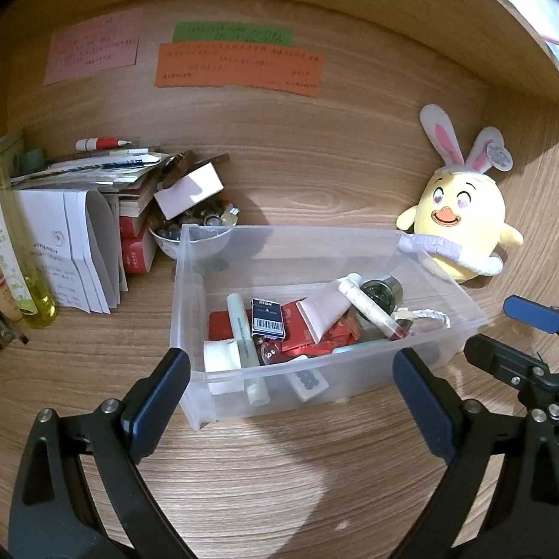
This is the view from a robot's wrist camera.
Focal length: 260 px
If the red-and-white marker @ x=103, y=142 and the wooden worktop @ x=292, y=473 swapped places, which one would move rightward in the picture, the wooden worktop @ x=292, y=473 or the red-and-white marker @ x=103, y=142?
the red-and-white marker

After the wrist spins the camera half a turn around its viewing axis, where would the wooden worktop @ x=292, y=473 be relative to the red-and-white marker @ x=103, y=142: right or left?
left

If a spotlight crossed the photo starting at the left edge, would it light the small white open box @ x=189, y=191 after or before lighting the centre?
before

